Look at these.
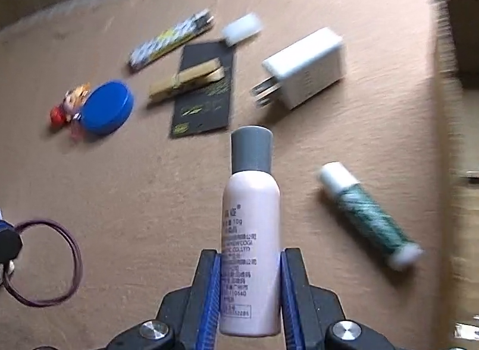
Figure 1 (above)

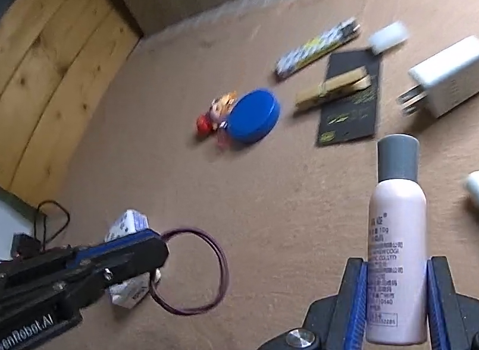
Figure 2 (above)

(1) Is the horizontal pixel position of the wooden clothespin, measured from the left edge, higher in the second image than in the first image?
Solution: Yes.
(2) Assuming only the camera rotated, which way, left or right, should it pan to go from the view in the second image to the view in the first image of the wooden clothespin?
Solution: Right.
